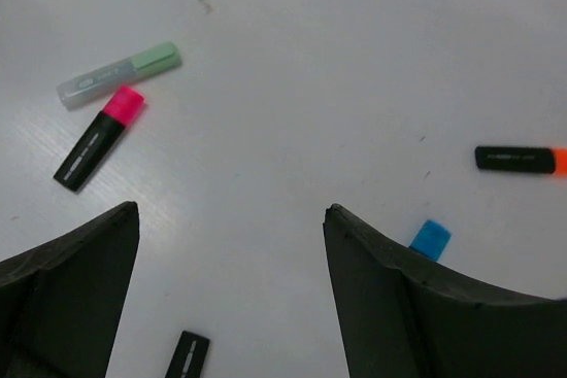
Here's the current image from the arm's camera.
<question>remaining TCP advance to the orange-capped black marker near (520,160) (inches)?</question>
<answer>About 6.8 inches.</answer>
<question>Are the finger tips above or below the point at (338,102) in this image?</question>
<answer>Below.</answer>
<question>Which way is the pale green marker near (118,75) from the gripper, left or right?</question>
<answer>Left.</answer>
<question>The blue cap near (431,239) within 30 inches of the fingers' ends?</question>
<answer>Yes.</answer>
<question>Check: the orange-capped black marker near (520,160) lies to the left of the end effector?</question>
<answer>No.</answer>
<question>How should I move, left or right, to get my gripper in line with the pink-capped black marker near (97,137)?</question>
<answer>Left.</answer>
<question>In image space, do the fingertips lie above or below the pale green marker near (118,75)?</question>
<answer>Below.</answer>
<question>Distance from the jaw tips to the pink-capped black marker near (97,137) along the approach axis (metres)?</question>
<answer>About 0.161 metres.</answer>
